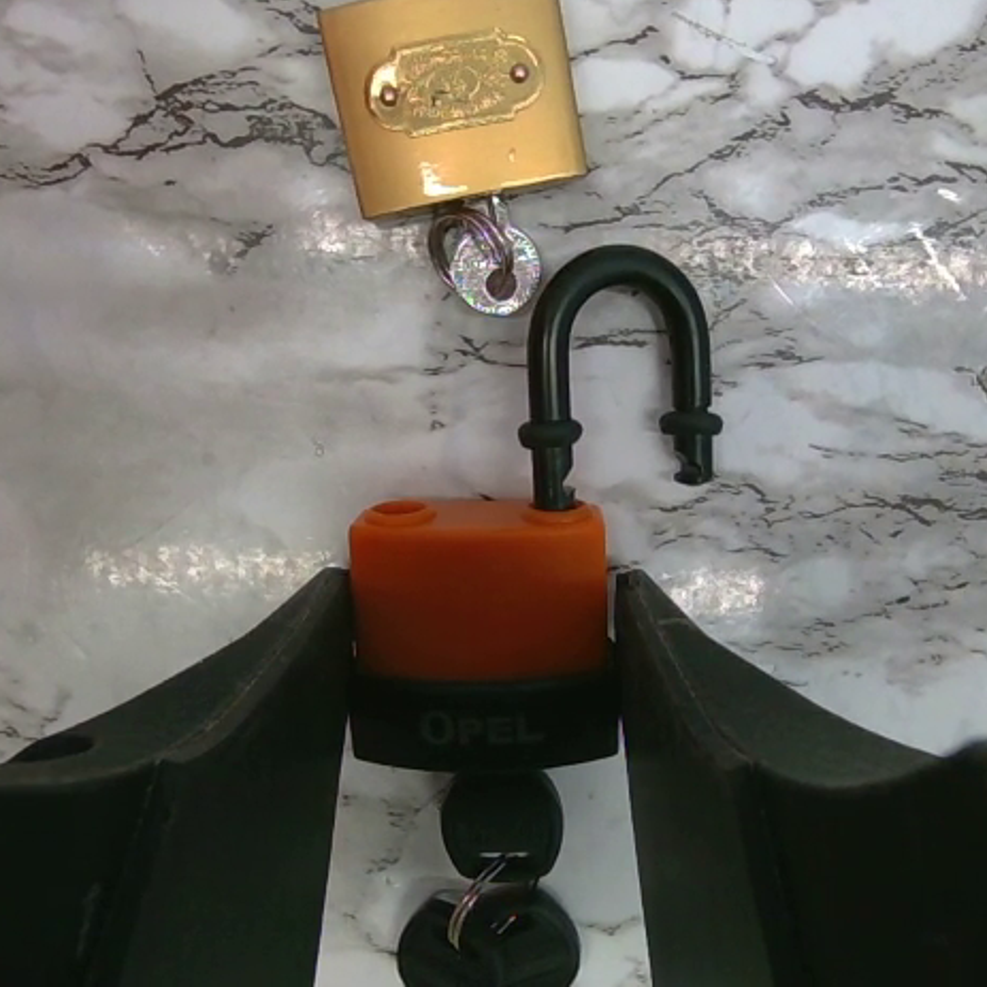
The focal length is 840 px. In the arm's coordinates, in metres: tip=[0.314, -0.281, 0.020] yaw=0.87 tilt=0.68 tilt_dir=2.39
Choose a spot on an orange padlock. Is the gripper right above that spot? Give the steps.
Orange padlock: pixel (478, 587)
Spot straight below the gripper: (488, 590)
Offset right in the picture ≈ -0.001 m
Offset up in the picture ≈ 0.006 m
Picture right, in the arm's axes = (cos(yaw), sin(yaw)) = (cos(0.87), sin(0.87)) = (0.645, 0.764)
Picture up, in the arm's axes = (-sin(yaw), cos(yaw)) = (-0.764, 0.645)
Move = offset right * picture right + offset up * picture up = -0.001 * (0.645, 0.764) + 0.006 * (-0.764, 0.645) = (-0.005, 0.003) m
Goal = tip + move = (0.314, -0.281) + (-0.005, 0.003) = (0.309, -0.278) m
Distance to move = sqrt((-0.005)^2 + 0.003^2) = 0.006 m
Lined up (within 0.02 m)? 0.006 < 0.02, so yes
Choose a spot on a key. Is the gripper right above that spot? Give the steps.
Key: pixel (502, 823)
Spot straight below the gripper: (488, 590)
Offset right in the picture ≈ 0.001 m
Offset up in the picture ≈ -0.042 m
Picture right, in the arm's axes = (cos(yaw), sin(yaw)) = (cos(0.87), sin(0.87)) = (0.645, 0.764)
Picture up, in the arm's axes = (-sin(yaw), cos(yaw)) = (-0.764, 0.645)
Move = offset right * picture right + offset up * picture up = 0.001 * (0.645, 0.764) + (-0.042) * (-0.764, 0.645) = (0.033, -0.026) m
Goal = tip + move = (0.314, -0.281) + (0.033, -0.026) = (0.347, -0.307) m
Distance to move = sqrt(0.033^2 + (-0.026)^2) = 0.042 m
Lined up (within 0.02 m)? 0.042 >= 0.02, so no
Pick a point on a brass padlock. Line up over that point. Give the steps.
Brass padlock: pixel (457, 92)
Spot straight below the gripper: (488, 590)
Offset right in the picture ≈ -0.004 m
Offset up in the picture ≈ 0.082 m
Picture right, in the arm's axes = (cos(yaw), sin(yaw)) = (cos(0.87), sin(0.87)) = (0.645, 0.764)
Picture up, in the arm's axes = (-sin(yaw), cos(yaw)) = (-0.764, 0.645)
Move = offset right * picture right + offset up * picture up = -0.004 * (0.645, 0.764) + 0.082 * (-0.764, 0.645) = (-0.065, 0.050) m
Goal = tip + move = (0.314, -0.281) + (-0.065, 0.050) = (0.249, -0.231) m
Distance to move = sqrt((-0.065)^2 + 0.050^2) = 0.082 m
Lined up before moving (within 0.02 m)? 0.082 >= 0.02, so no
